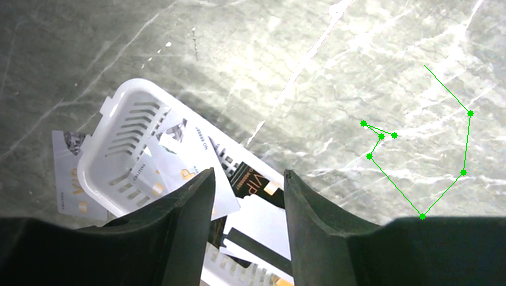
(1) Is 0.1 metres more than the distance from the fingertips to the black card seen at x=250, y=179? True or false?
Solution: true
